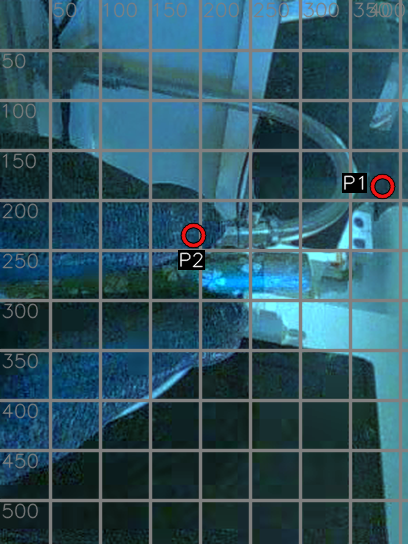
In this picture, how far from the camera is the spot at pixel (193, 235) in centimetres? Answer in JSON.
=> {"result_cm": 8.7}
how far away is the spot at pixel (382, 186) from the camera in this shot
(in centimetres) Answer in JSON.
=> {"result_cm": 71.2}
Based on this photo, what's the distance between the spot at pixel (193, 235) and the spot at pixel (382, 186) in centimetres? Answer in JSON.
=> {"result_cm": 67.8}
